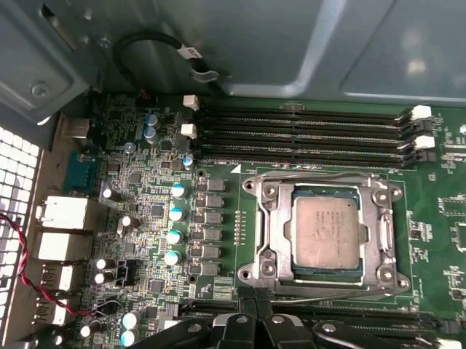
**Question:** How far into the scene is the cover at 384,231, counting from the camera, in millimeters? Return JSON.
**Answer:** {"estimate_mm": 173}

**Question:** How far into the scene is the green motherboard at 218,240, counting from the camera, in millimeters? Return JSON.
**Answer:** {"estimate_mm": 174}

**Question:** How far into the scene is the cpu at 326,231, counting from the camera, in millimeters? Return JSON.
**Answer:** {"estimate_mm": 172}

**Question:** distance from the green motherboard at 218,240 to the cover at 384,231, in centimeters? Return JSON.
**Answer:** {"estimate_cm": 10.1}

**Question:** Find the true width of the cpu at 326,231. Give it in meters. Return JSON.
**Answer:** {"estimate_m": 0.041}

